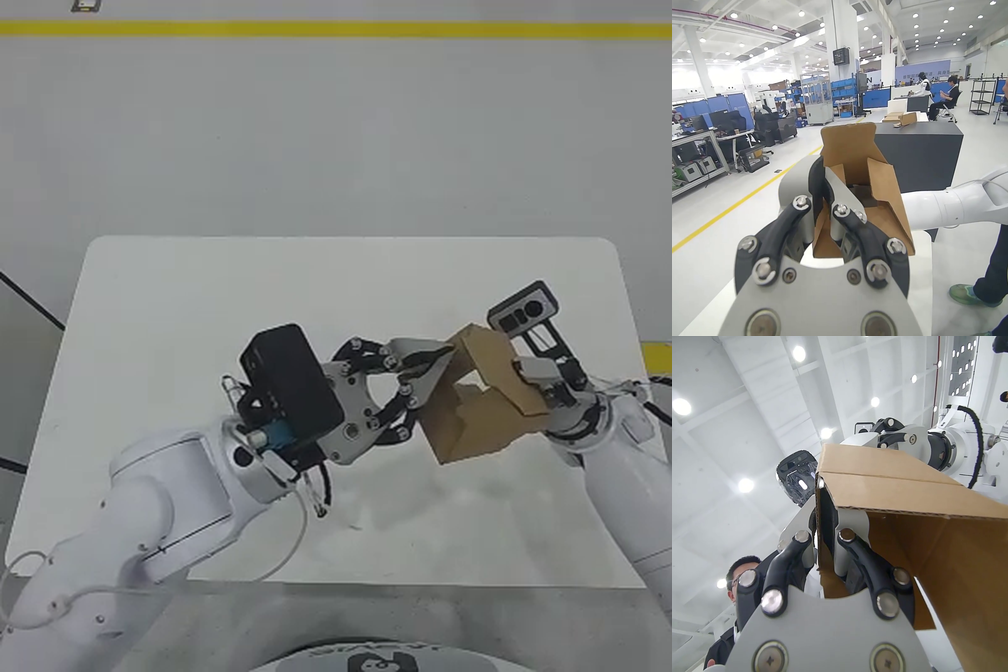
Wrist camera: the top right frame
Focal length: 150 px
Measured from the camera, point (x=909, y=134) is 1.012 m away.
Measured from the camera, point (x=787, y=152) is 3.773 m away.
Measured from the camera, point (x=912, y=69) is 6.608 m away.
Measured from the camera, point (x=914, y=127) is 1.132 m away.
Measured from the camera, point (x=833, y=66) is 6.356 m away.
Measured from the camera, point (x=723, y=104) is 5.248 m away.
